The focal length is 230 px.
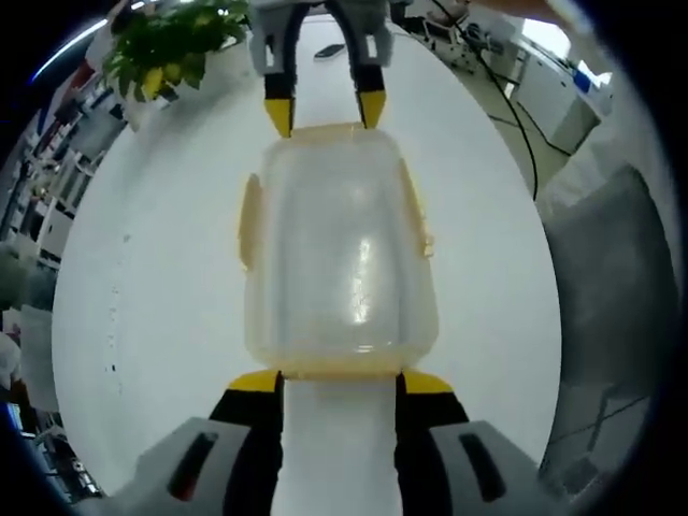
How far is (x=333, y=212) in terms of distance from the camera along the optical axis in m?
0.188

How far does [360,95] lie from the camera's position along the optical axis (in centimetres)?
13.6

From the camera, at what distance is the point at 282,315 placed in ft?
0.530

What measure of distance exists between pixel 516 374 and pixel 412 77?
19.32 inches

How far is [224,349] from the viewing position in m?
0.183

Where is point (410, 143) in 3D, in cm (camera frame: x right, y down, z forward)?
(8.6, -15.2, 24.0)

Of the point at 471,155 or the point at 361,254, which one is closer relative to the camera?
the point at 361,254

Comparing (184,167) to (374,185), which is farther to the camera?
(184,167)

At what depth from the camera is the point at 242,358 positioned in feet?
0.589

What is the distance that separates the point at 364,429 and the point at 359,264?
13.8 centimetres

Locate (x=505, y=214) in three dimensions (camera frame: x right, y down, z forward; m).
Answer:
(0.186, -0.059, 0.201)

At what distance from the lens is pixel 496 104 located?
1.458 meters

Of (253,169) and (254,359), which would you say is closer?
(254,359)

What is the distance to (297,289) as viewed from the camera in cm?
16.7

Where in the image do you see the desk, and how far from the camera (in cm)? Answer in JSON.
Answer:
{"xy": [151, 280], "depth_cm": 21.6}

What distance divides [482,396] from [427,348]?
0.077 metres

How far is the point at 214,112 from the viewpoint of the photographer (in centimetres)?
32.3

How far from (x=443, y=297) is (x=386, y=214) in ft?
0.285
